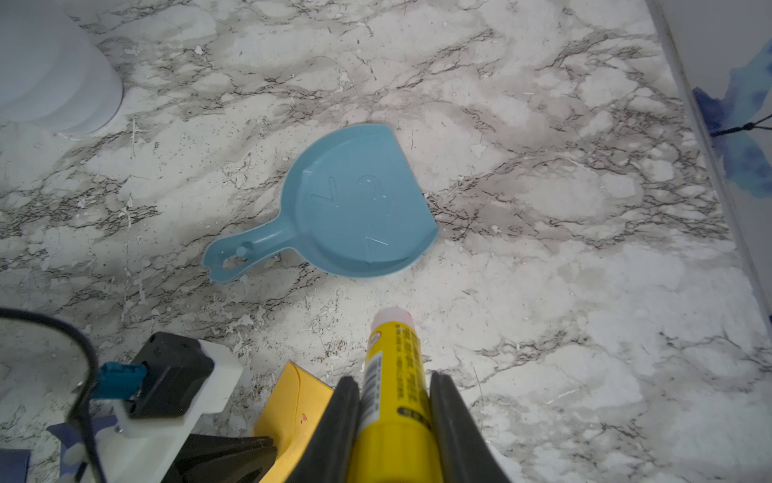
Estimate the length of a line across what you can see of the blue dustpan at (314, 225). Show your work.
Real span ≈ 20.6 cm
Opposite edges: (209, 276), (414, 178)
Span in pixels = √((414 - 209)² + (276 - 178)²) = 227 px
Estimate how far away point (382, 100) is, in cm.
29.5
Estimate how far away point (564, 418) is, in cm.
23.0
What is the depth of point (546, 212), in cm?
26.4
